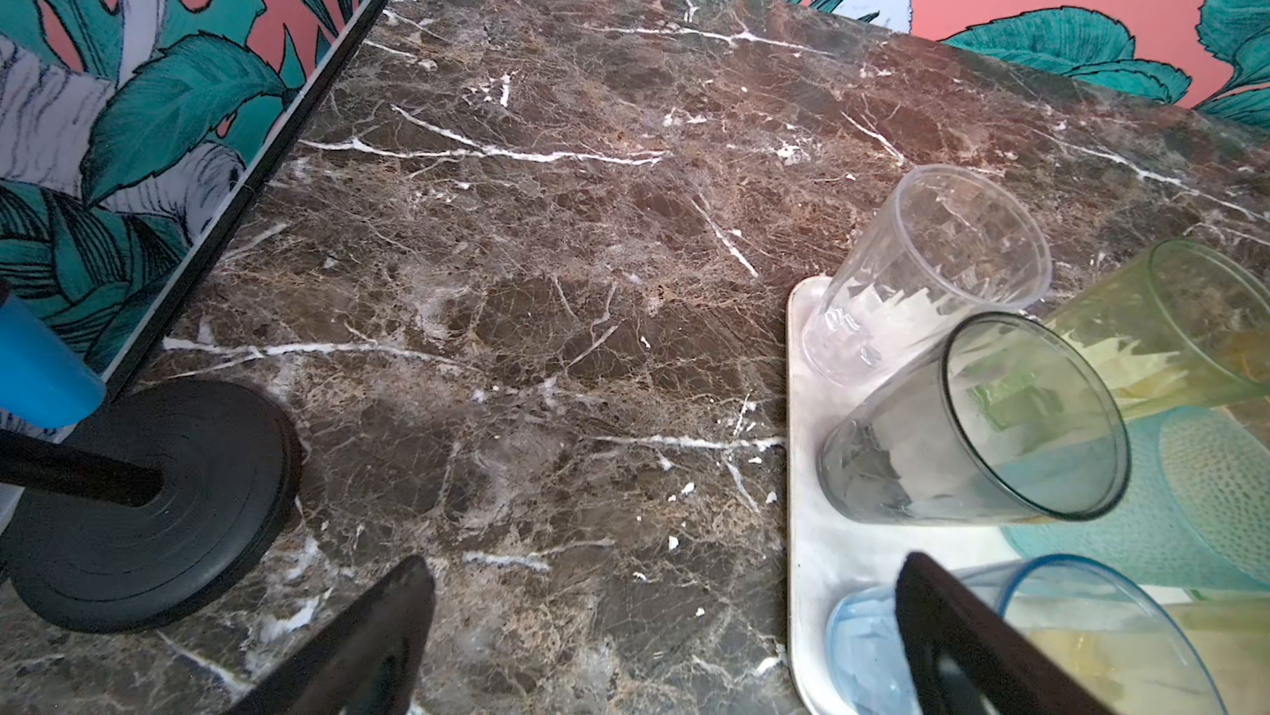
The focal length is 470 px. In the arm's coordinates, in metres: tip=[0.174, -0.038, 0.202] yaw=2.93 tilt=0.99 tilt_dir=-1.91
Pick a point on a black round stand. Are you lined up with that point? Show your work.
Black round stand: pixel (109, 567)
Going straight down, the gripper lands at: (592, 589)
Offset right in the picture ≈ -0.226 m
Offset up in the picture ≈ 0.008 m
Picture right, in the arm's axes = (cos(yaw), sin(yaw)) = (cos(2.93), sin(2.93)) = (-0.978, 0.210)
Picture up, in the arm's axes = (-sin(yaw), cos(yaw)) = (-0.210, -0.978)
Move = offset right * picture right + offset up * picture up = -0.226 * (-0.978, 0.210) + 0.008 * (-0.210, -0.978) = (0.219, -0.055) m
New position = tip + move = (0.174, -0.038) + (0.219, -0.055) = (0.393, -0.093) m
Distance to move = sqrt(0.219^2 + (-0.055)^2) = 0.226 m
Lined up (within 0.02 m)? 0.226 >= 0.02, so no
